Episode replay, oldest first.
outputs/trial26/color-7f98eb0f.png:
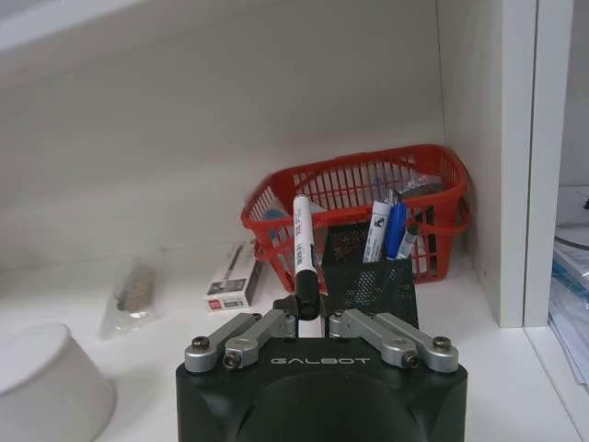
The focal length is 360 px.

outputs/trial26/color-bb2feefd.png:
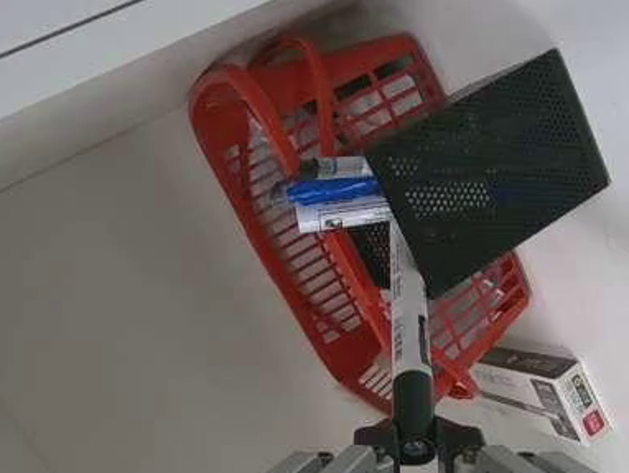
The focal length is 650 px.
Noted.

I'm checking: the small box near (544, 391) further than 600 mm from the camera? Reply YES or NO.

NO.

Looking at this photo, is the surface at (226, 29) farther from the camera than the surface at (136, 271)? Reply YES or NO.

NO.

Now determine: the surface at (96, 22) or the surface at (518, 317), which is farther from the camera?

The surface at (518, 317).

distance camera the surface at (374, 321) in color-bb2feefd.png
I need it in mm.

Approximately 352 mm.

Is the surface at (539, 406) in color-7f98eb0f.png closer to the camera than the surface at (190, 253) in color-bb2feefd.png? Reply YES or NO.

YES.

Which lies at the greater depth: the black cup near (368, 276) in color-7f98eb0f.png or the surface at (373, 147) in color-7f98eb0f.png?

The surface at (373, 147) in color-7f98eb0f.png.

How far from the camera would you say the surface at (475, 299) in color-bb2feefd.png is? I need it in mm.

Approximately 391 mm.

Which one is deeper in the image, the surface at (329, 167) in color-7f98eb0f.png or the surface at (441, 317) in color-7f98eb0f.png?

The surface at (329, 167) in color-7f98eb0f.png.

